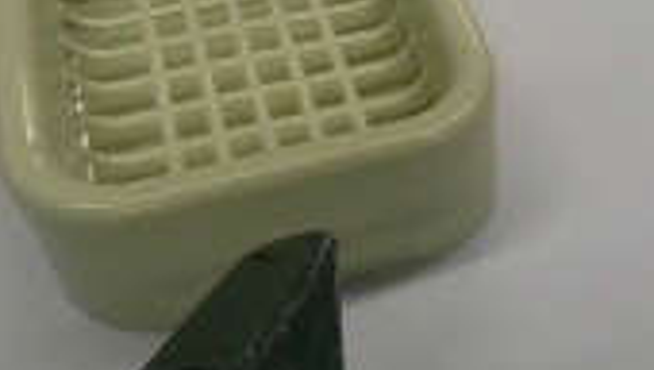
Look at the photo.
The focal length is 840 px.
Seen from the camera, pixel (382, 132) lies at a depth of 14.4 cm.
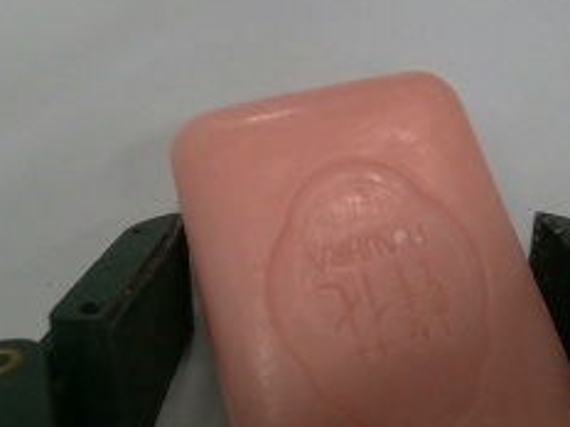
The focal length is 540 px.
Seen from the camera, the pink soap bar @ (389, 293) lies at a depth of 8.0 cm.
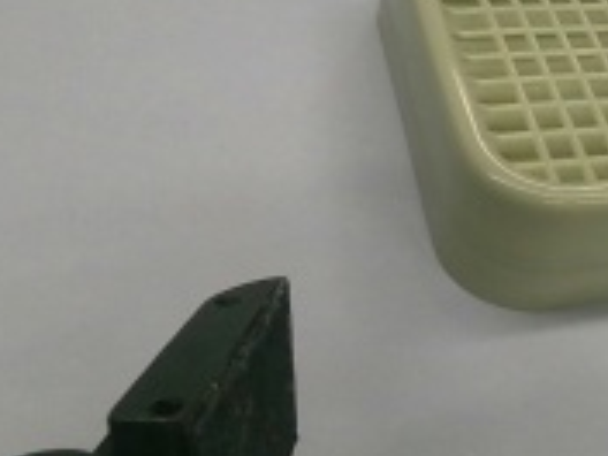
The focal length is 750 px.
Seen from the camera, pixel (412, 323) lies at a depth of 16.1 cm.
